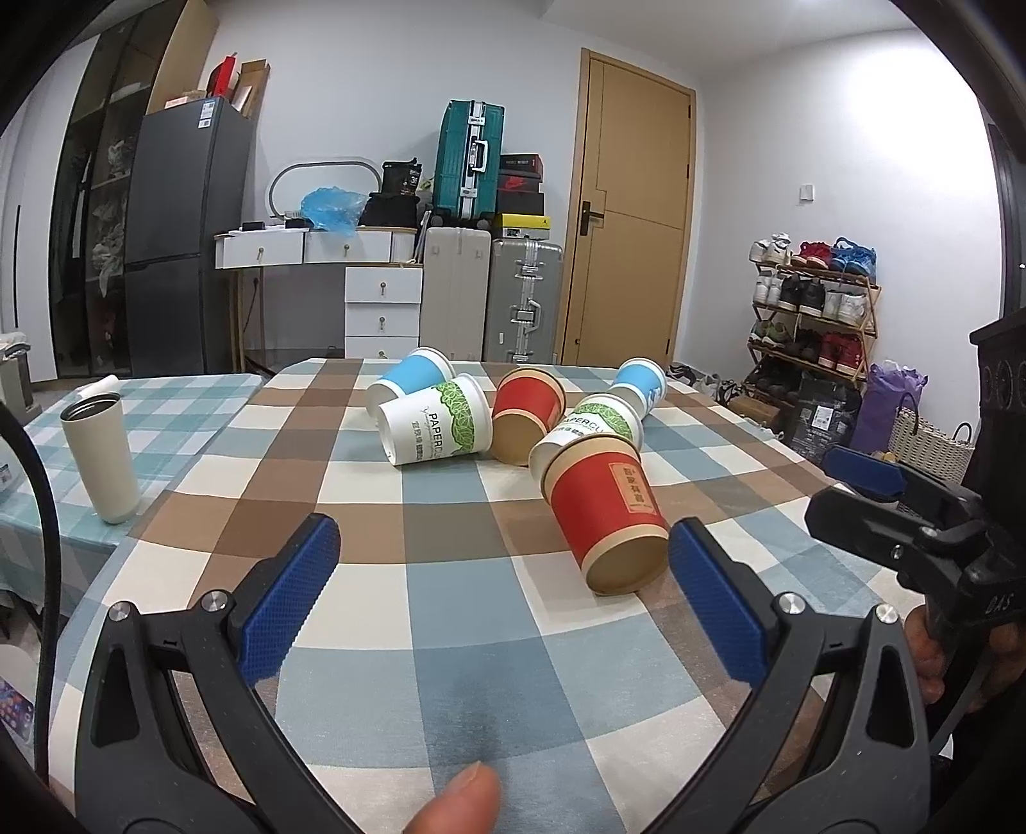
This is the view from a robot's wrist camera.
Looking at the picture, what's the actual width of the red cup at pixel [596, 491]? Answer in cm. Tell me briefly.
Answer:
About 6.4 centimeters across.
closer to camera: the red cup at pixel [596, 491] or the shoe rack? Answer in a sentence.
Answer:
The red cup is the nearer one.
